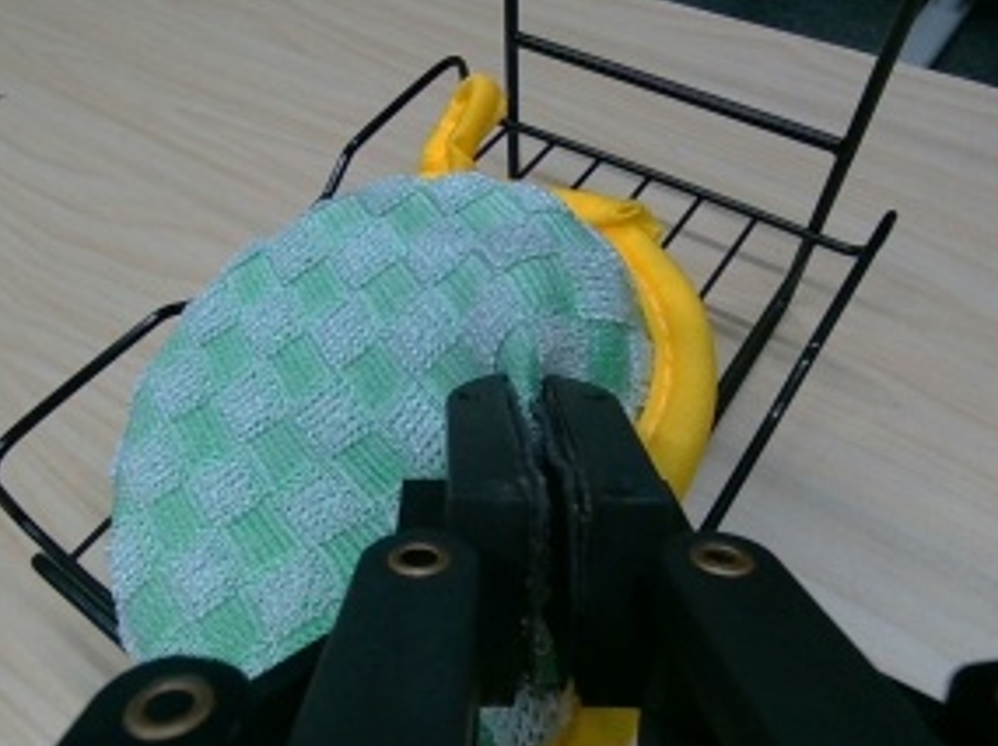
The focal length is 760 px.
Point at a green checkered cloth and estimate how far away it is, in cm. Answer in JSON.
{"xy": [439, 281], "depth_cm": 12.7}
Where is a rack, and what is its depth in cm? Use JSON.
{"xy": [64, 565], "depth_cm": 17.7}
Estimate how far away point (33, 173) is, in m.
0.33
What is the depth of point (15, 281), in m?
0.29
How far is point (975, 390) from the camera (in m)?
0.23
